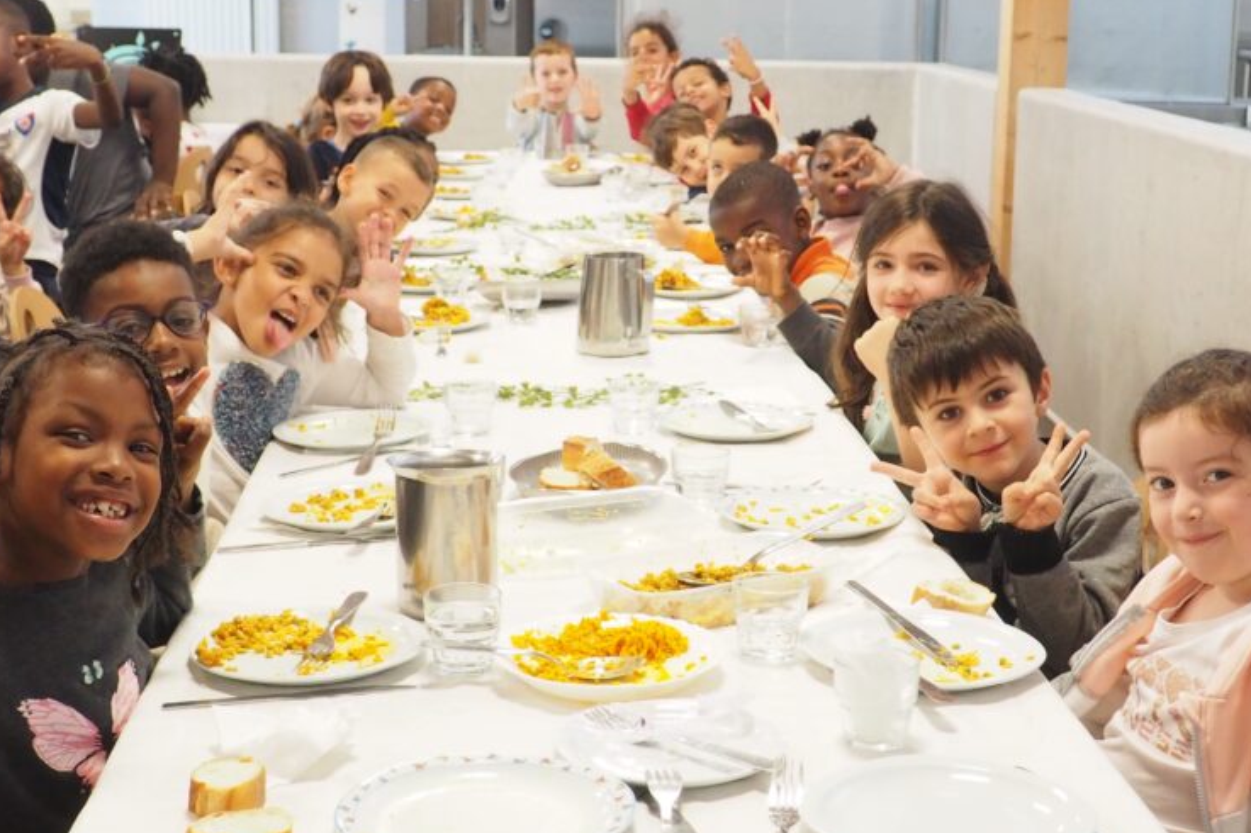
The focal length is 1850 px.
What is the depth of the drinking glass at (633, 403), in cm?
275.8
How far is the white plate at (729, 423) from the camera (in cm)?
273.2
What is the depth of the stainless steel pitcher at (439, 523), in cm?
193.8
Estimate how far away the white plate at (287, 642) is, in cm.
174.1
